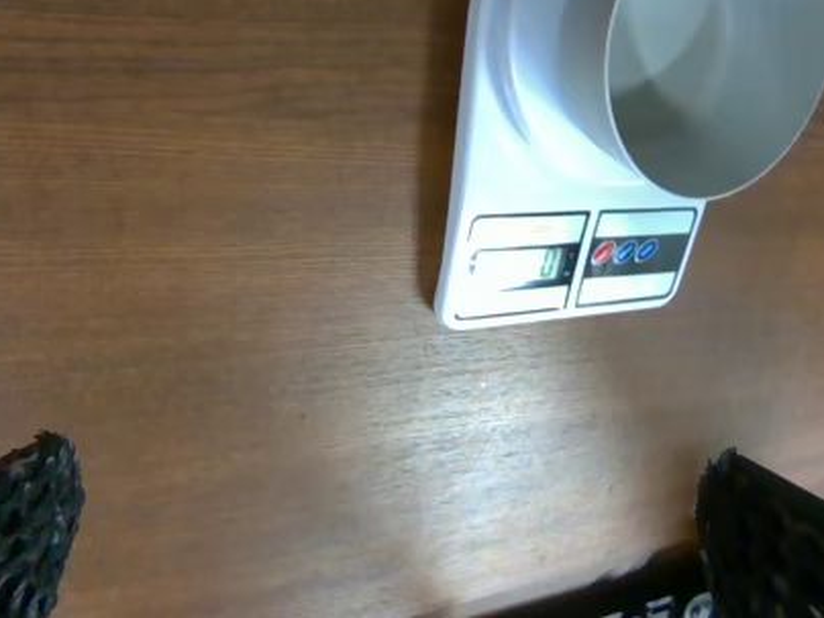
Determine the axial distance between the fingertips and the scale at (570, 237). In cm, please. A rough figure will do. Digits only. Answer: 23
Camera view: the scale at (570, 237) left or right of the gripper? Answer: right
